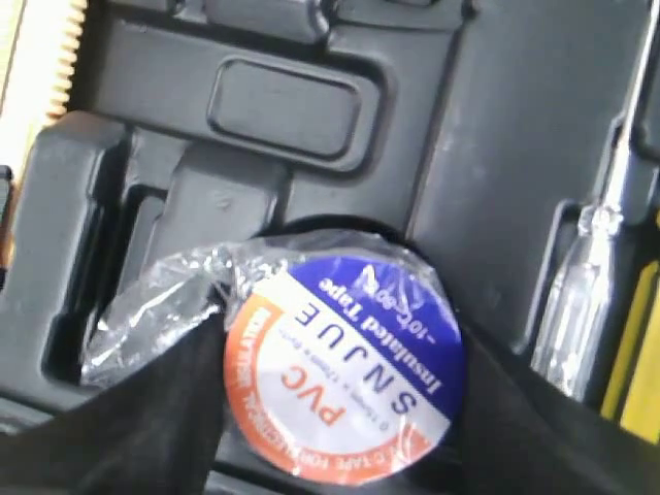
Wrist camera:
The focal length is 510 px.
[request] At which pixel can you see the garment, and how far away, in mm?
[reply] I don't see the garment anywhere in the frame.
[request] Is a tape roll visible?
[reply] yes
[request] How far is point <322, 427> from me, looking through this camera?
[reply] It's about 92mm away.
[request] Could you tell me how far apart point <592, 66> and point <259, 132> really are?
[reply] They're about 77mm apart.
[request] What's the range from the camera to the toolbox at <290, 98>?
[reply] It's roughly 125mm from the lens.
